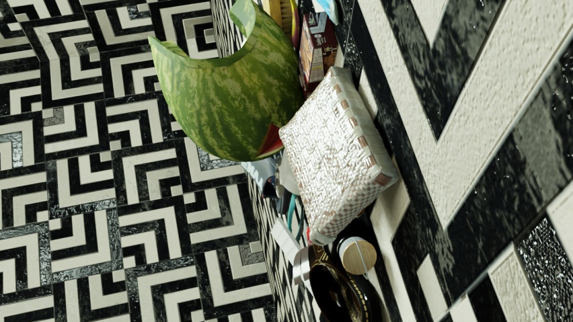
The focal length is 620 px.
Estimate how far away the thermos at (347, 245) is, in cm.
82.4
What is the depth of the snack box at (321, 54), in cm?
83.6
